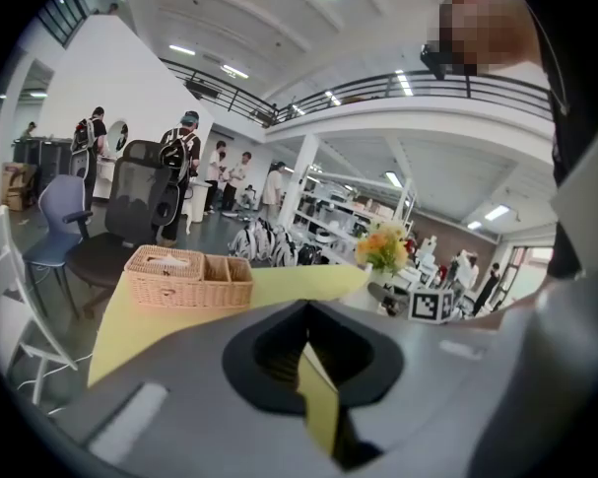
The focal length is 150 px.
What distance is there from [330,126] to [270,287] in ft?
9.512

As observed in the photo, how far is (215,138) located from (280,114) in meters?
2.299

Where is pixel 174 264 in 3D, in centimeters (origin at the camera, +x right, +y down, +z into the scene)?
(-30.8, 6.8, 31.0)

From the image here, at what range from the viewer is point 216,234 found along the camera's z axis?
2513 millimetres

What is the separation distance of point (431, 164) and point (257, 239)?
3.870m

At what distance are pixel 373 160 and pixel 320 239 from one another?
2.871 m

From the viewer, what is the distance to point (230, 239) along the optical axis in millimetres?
2535

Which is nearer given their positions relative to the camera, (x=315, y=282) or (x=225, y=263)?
(x=225, y=263)

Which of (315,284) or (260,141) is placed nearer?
(315,284)

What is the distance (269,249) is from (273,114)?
4.789 metres

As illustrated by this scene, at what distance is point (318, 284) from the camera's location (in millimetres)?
685

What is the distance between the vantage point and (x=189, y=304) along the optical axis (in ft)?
1.065

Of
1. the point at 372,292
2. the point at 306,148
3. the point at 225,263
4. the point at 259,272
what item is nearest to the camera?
the point at 372,292

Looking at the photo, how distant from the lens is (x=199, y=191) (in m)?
2.365

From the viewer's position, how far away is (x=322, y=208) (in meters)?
2.650

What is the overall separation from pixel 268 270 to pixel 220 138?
17.163ft

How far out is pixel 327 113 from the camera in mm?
2191

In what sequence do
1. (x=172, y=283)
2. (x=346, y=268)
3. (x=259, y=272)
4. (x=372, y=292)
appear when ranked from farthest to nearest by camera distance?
(x=346, y=268), (x=259, y=272), (x=372, y=292), (x=172, y=283)

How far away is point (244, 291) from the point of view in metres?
0.394

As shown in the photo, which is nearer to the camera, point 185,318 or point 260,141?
point 185,318

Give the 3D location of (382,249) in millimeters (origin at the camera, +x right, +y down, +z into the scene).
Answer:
(203, 28, 332)

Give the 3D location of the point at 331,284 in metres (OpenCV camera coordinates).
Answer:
(0.162, 0.229, 0.722)

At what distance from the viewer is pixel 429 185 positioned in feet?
10.827
